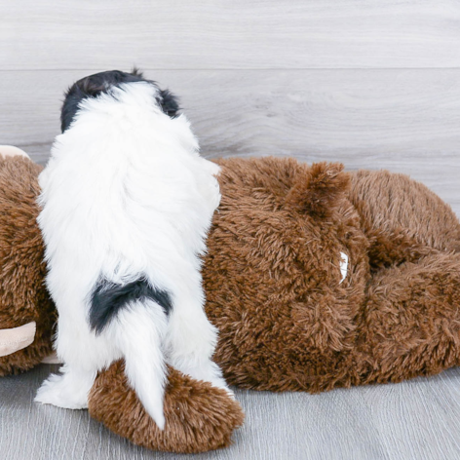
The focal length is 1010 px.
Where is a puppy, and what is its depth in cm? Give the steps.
Pixel: (127, 242)
Endpoints: (121, 72), (159, 426)
Span in the image = √((159 - 121)² + (426 - 72)²) = 356 px
Actual span ≈ 27.6 cm
Distance from the camera = focal length × actual span / span in the image = 1010 × 27.6 / 356 = 78.3 cm
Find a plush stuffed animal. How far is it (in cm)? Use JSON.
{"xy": [262, 287], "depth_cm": 82.9}
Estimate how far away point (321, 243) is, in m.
0.84
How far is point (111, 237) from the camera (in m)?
0.76
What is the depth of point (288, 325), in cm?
82.7
